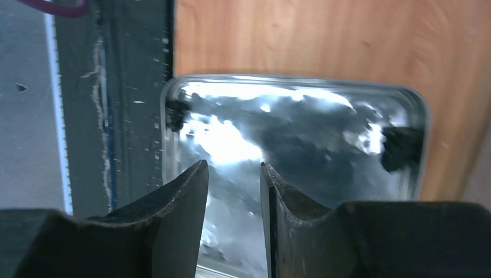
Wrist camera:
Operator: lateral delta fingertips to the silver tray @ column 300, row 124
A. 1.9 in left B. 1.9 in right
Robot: B.
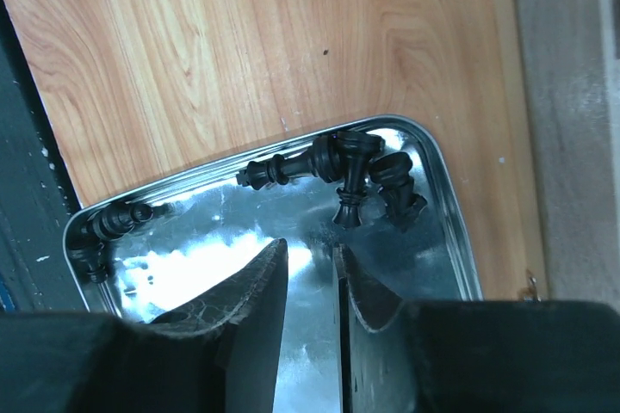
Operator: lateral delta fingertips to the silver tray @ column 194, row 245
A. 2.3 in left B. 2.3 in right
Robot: A.
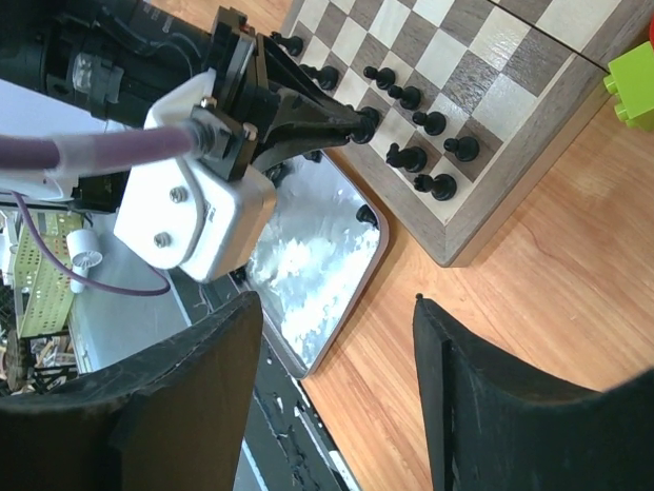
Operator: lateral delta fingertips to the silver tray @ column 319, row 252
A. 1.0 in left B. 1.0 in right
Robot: A.
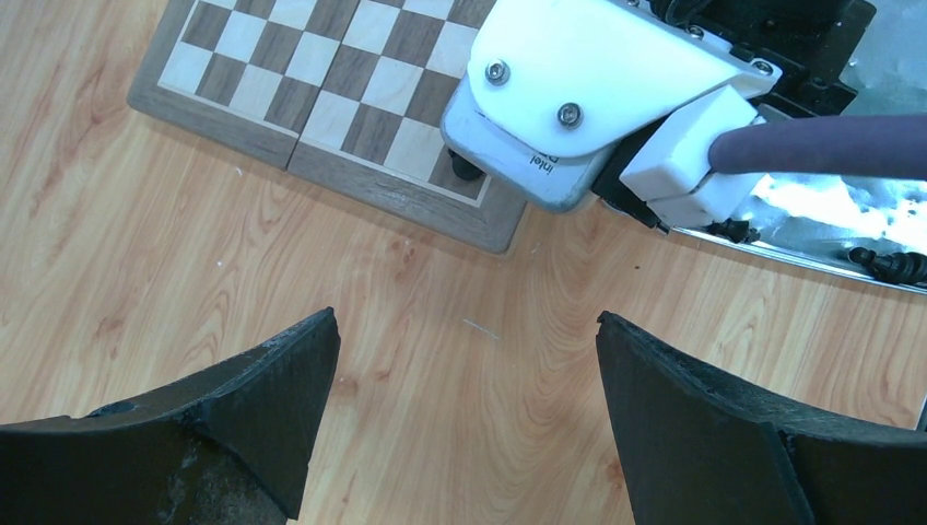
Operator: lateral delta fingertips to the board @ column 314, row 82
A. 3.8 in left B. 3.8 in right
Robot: A.
